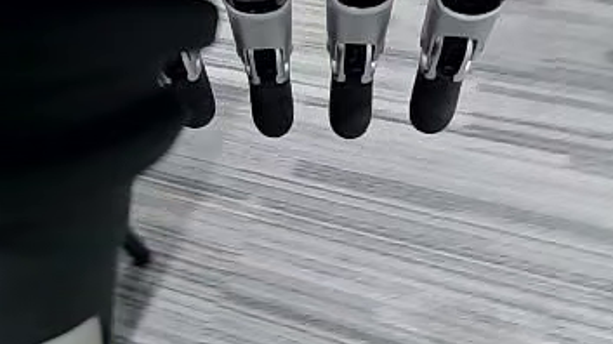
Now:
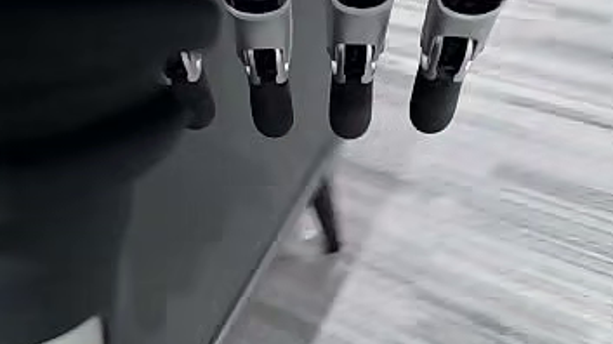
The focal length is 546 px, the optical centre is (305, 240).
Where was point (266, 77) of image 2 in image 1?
on the gripper
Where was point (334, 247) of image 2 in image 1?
[144, 258]
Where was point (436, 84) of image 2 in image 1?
on the gripper
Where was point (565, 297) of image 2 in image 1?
[357, 281]
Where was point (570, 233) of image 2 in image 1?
[362, 221]
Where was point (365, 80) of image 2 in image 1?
on the gripper
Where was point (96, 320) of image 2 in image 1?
on the gripper
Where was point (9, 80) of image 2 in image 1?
on the gripper
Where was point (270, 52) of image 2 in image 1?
on the gripper
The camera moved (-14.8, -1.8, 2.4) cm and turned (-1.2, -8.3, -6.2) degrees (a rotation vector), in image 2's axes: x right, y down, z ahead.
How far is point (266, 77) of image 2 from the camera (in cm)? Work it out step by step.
Match in image 1: it moves with the camera, so can't triangulate
Depth ~ 16.7 cm
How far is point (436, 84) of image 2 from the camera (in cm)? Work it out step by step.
Match in image 1: it moves with the camera, so can't triangulate
Depth ~ 15.7 cm
